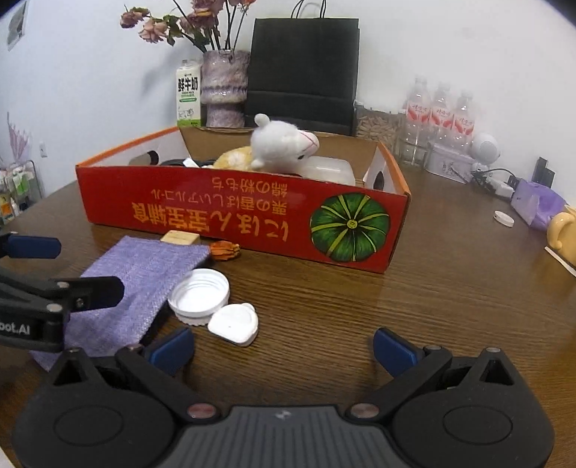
closer: the orange trinket at x=224, y=251 or the small white lidded case at x=233, y=325: small white lidded case
the white cap at x=199, y=294 distance from the small white lidded case at x=233, y=325 (cm): 3.5
farther from viewpoint the wooden block at x=179, y=237 vs the white cap at x=199, y=294: wooden block
depth margin point x=466, y=225 over point x=112, y=167 (cm): 11.4
the orange trinket at x=224, y=251–the wooden block at x=179, y=237 distance (cm): 4.5
range to point x=306, y=240 (cm): 21.9
camera-to-point x=288, y=372 distance (cm): 14.0
